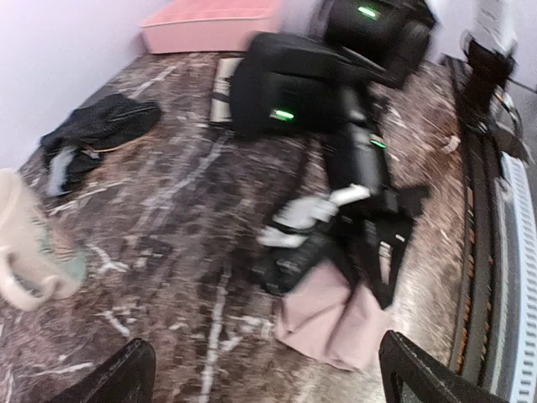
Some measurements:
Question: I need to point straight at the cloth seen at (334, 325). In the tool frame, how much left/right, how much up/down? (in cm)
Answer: right 6.3 centimetres, down 11.1 centimetres

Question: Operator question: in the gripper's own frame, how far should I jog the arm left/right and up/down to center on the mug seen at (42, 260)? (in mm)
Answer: left 209 millimetres, down 49 millimetres

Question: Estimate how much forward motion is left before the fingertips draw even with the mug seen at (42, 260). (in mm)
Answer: about 108 millimetres

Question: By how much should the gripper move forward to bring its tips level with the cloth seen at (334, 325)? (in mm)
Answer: about 111 millimetres

